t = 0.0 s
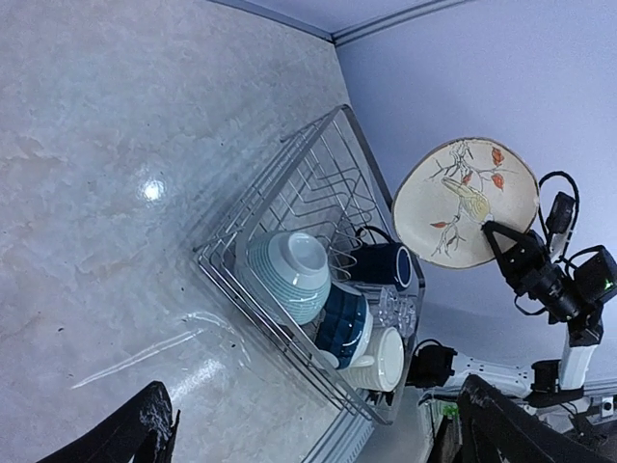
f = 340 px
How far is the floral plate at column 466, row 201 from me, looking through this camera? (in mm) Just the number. 407
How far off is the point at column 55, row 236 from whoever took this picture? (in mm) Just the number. 232
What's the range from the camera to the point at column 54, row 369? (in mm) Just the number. 211
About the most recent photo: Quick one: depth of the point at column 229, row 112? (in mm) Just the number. 422
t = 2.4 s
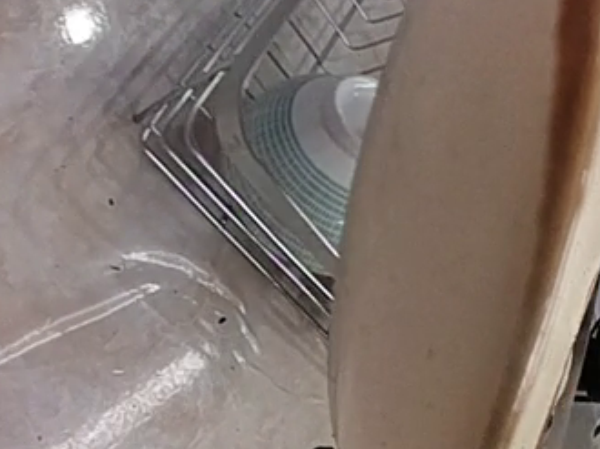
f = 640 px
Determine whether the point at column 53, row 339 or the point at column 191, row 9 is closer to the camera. point at column 53, row 339
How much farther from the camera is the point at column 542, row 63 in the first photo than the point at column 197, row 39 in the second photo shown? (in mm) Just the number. 206
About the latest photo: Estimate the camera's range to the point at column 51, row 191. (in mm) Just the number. 286
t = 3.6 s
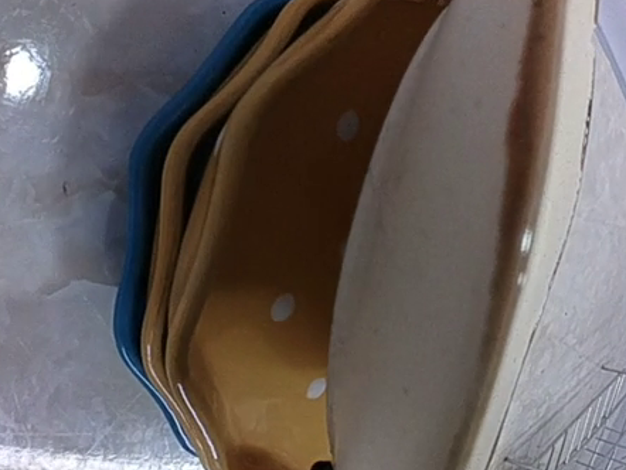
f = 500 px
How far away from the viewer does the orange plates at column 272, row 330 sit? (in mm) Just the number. 125
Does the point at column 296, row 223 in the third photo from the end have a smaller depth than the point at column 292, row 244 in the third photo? no
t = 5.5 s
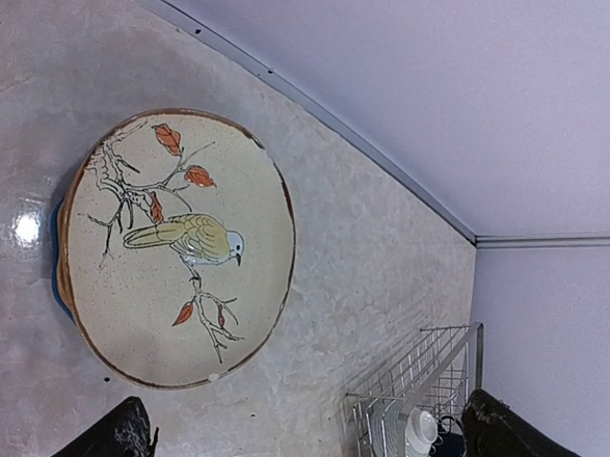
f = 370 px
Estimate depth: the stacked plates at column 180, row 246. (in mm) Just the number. 249
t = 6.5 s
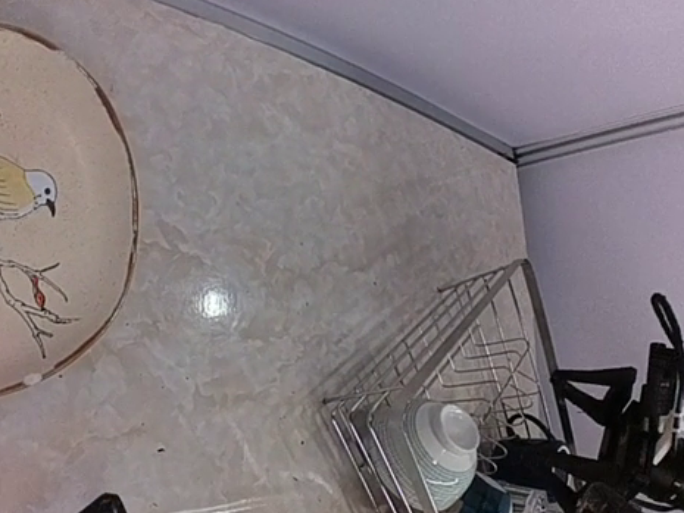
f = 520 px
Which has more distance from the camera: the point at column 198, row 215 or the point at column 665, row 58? point at column 665, row 58
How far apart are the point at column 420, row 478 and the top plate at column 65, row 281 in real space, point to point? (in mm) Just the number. 289
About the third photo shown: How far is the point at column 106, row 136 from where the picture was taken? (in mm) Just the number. 135
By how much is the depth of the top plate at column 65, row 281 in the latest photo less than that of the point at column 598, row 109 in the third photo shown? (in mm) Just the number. 74
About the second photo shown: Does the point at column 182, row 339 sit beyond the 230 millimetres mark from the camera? yes
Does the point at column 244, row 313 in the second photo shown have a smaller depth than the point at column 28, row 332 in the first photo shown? no
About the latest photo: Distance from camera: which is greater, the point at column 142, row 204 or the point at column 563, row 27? point at column 563, row 27
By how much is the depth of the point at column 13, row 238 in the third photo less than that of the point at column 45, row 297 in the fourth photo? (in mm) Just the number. 95
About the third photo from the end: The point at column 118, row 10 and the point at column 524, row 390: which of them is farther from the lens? point at column 524, row 390
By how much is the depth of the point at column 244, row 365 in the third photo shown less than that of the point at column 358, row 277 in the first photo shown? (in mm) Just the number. 454
